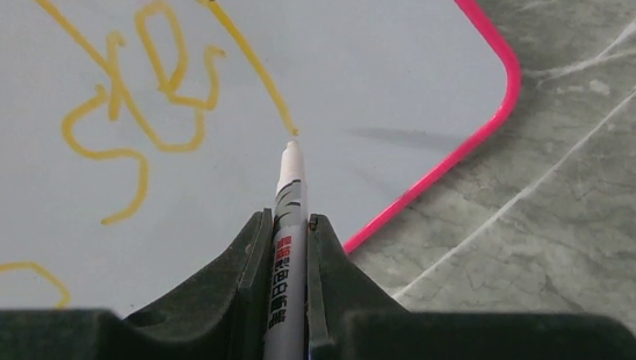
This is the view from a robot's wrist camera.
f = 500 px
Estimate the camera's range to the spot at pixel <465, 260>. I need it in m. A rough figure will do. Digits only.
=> 0.24
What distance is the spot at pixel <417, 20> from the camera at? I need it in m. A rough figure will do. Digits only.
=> 0.19
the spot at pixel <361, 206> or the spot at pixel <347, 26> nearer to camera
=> spot at pixel <347, 26>
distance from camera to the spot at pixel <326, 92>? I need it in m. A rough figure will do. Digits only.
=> 0.20
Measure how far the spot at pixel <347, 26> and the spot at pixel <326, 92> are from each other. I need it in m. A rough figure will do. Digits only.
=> 0.03
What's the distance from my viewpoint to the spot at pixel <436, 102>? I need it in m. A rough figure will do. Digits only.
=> 0.21
